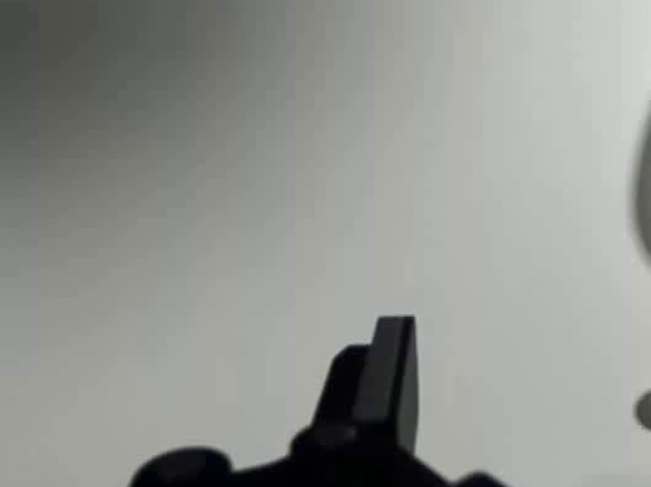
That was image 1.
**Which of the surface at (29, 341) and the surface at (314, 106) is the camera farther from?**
The surface at (29, 341)

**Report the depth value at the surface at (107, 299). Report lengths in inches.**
22.6 inches

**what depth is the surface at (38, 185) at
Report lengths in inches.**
21.9 inches

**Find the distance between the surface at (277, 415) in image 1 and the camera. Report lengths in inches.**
22.8 inches

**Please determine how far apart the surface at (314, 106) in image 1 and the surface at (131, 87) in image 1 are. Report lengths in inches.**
4.2 inches

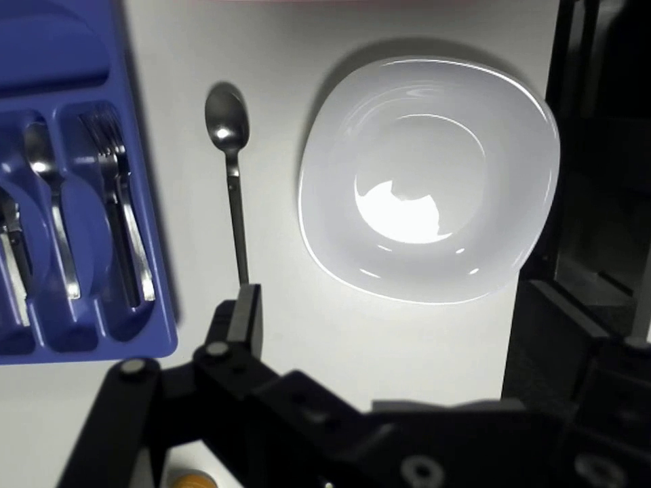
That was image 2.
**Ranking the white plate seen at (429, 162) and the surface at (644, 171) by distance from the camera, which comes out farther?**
The surface at (644, 171)

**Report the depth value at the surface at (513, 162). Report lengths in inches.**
16.5 inches

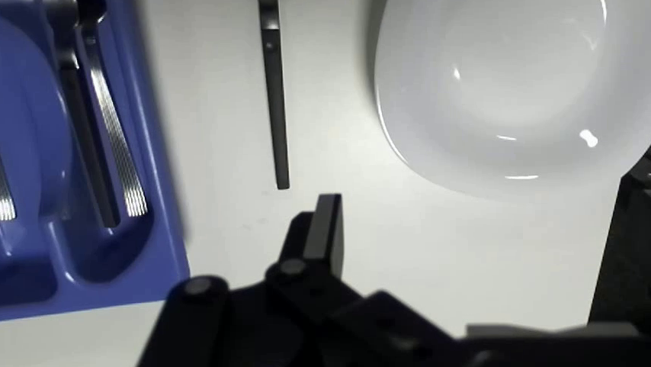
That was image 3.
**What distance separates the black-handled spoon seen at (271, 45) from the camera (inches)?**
13.3 inches

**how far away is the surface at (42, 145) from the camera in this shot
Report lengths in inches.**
14.1 inches

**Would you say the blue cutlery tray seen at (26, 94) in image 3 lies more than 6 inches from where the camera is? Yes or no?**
Yes

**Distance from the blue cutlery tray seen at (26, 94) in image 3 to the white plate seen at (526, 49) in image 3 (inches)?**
13.0 inches

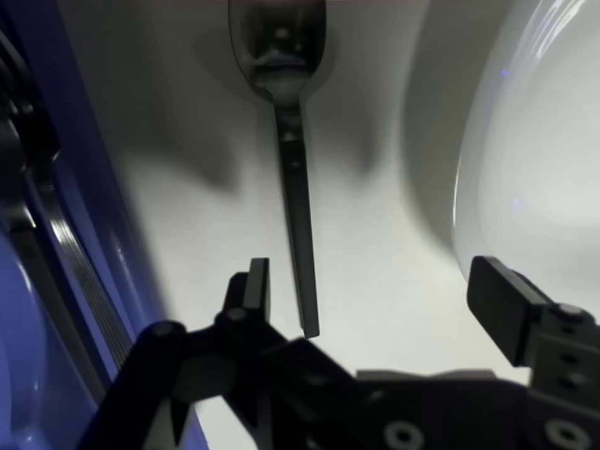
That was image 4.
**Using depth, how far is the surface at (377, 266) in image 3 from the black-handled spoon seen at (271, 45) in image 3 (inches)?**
7.6 inches

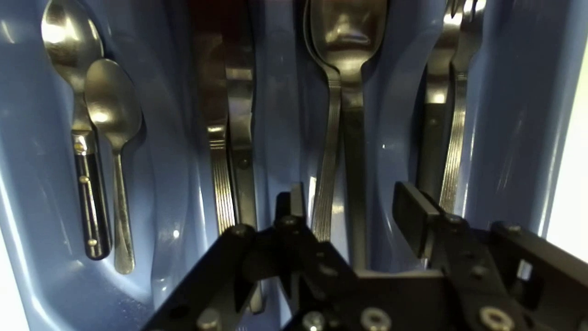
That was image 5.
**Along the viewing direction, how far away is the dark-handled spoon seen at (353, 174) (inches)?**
7.5 inches

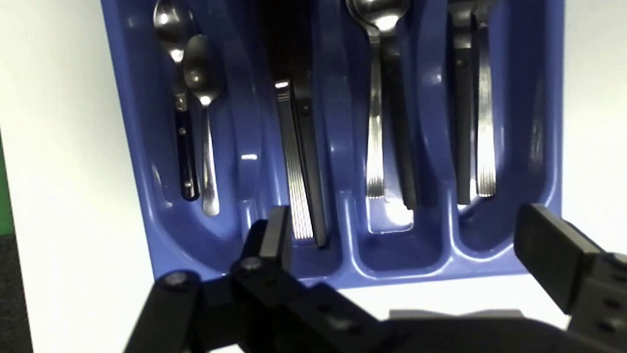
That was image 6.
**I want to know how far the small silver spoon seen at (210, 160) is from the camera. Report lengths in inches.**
12.5 inches

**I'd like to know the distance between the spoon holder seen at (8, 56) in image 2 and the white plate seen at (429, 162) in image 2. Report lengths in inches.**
16.0 inches

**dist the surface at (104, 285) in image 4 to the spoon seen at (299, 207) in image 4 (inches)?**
4.1 inches

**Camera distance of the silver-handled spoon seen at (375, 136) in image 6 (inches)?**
11.9 inches

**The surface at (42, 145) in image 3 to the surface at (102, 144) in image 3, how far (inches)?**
1.3 inches

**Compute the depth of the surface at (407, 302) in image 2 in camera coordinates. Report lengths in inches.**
18.6 inches

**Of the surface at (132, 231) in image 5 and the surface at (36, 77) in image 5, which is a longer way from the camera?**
The surface at (132, 231) in image 5

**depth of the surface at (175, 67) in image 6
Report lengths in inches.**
11.8 inches

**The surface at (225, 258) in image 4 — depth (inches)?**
8.8 inches

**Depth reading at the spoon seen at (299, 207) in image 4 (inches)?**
8.3 inches

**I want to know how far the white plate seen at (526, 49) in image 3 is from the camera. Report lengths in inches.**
13.8 inches

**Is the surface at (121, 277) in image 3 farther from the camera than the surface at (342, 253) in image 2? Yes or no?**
No

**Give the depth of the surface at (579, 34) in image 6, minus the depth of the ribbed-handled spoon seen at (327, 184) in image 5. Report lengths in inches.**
3.6 inches

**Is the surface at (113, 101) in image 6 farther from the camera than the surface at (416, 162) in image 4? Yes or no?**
Yes

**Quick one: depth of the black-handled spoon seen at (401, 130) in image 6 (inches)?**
11.7 inches

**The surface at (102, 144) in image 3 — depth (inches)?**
14.4 inches

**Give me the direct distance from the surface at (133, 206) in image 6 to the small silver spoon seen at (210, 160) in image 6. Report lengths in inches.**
3.1 inches

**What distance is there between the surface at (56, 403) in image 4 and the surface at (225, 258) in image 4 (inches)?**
4.3 inches

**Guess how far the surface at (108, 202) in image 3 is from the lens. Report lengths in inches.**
14.8 inches

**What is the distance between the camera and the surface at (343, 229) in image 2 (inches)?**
17.5 inches

